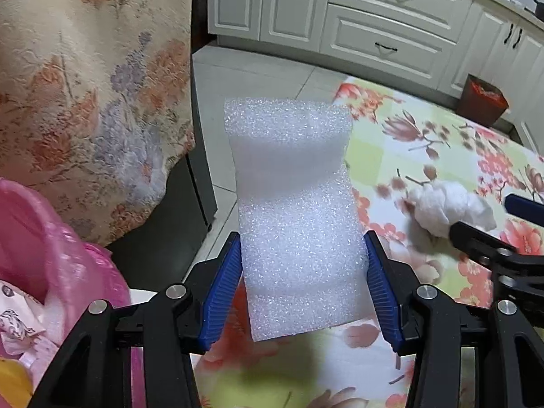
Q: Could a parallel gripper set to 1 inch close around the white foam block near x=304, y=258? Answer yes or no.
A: No
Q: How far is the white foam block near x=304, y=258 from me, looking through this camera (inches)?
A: Approximately 4.2 inches
